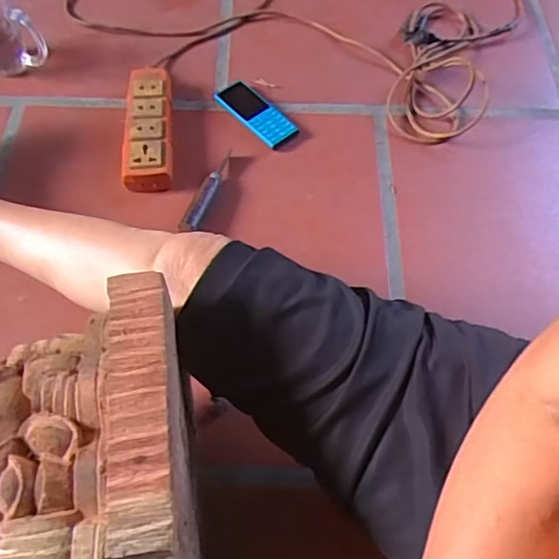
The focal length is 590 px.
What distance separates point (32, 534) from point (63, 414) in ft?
0.257

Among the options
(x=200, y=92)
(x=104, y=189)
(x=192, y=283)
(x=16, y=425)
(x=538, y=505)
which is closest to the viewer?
(x=538, y=505)

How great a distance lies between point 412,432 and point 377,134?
507 mm

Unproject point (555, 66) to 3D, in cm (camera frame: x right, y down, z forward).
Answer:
(42.9, -33.1, 92.0)

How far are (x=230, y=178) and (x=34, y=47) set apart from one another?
0.371 meters

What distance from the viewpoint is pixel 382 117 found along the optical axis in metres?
0.852

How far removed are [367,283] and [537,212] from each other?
0.254 metres

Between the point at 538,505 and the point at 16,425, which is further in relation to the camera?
the point at 16,425

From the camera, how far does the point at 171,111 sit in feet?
2.698

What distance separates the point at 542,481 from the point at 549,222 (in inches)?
21.27

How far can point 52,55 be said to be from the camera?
89.0 centimetres

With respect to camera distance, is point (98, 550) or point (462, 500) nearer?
point (462, 500)

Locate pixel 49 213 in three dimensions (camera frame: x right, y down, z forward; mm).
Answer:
(-252, -72, 648)

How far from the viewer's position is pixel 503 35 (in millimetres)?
937

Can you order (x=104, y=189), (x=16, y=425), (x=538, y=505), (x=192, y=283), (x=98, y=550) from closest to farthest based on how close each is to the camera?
(x=538, y=505), (x=98, y=550), (x=16, y=425), (x=192, y=283), (x=104, y=189)

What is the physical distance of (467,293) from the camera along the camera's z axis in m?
0.711

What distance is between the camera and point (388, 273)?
72.7 cm

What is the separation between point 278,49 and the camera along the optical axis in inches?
35.98

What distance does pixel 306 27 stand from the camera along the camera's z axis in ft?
3.126

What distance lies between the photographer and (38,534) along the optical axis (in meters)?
0.373

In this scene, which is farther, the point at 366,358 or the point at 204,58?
the point at 204,58

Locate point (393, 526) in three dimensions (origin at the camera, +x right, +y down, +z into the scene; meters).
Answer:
(0.084, 0.182, 0.436)

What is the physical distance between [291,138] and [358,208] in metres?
0.145
